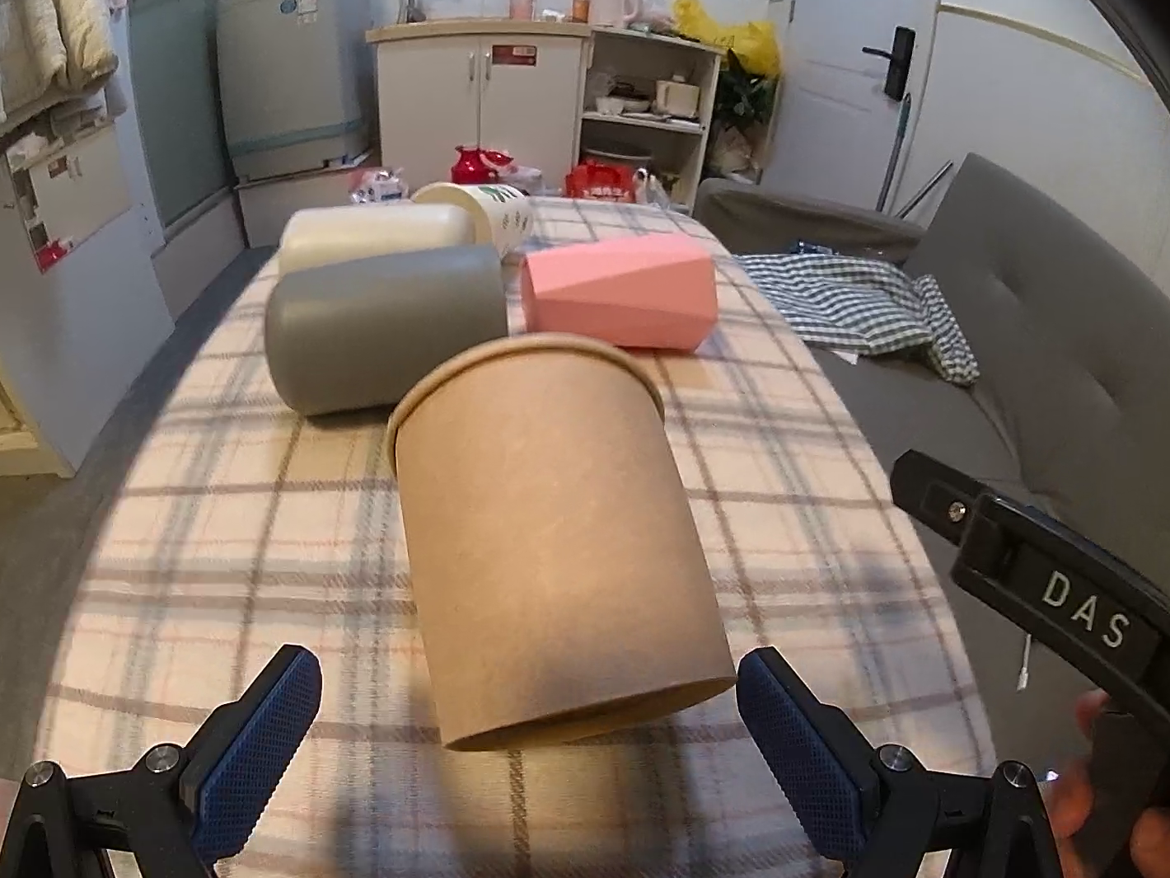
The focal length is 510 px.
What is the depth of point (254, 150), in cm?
128.1
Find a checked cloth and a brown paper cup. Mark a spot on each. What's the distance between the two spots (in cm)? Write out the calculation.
Checked cloth: pixel (640, 870), depth ≈ 11.7 cm
Brown paper cup: pixel (558, 565), depth ≈ 10.0 cm
Difference across the image ≈ 9.8 cm
Depth difference = 11.7 - 10.0 = 1.7 cm
Distance = √(difference across the image² + depth difference²) = √(9.8² + 1.7²) = 9.9 cm
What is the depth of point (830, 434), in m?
0.238
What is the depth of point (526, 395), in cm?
11.7
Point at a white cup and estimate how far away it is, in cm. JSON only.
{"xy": [498, 208], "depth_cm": 27.7}
